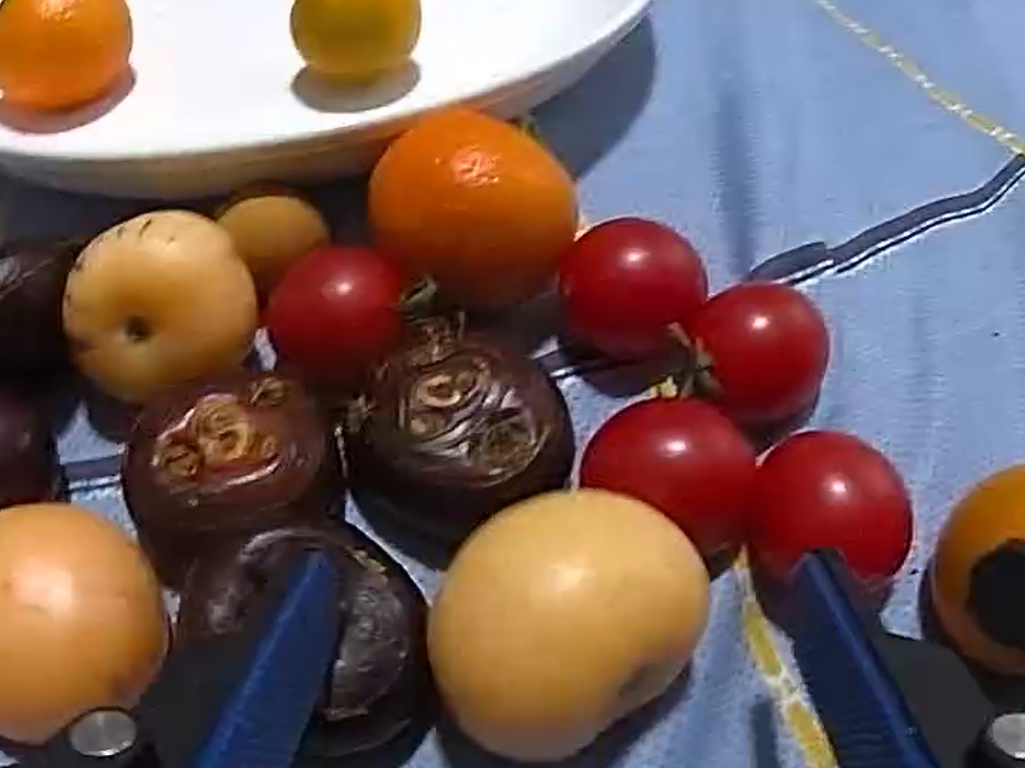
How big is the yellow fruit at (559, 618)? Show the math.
Real span: about 4.1 cm
Edge pixels: (442, 703), (681, 532)
Span in the image = sqrt((681 - 442)^2 + (703 - 532)^2) = 294 px
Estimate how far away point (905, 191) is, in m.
0.235
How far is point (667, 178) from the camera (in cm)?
23.1
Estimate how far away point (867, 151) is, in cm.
24.8
